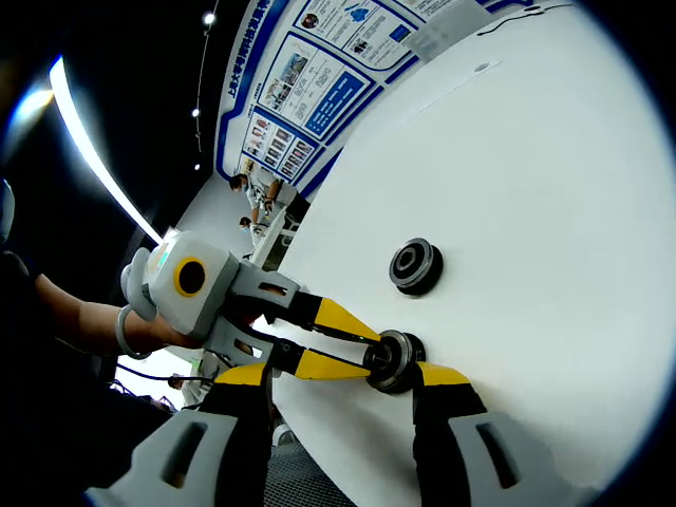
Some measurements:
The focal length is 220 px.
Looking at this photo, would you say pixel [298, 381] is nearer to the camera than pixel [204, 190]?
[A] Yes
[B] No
[A] Yes
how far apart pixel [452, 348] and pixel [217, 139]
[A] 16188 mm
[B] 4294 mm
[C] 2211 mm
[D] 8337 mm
[B] 4294 mm
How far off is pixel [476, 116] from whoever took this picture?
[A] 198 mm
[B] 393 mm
[A] 198 mm
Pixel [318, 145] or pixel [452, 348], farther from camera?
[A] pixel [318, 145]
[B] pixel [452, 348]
[A] pixel [318, 145]
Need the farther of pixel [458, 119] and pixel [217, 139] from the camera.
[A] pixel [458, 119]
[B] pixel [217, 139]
[B] pixel [217, 139]
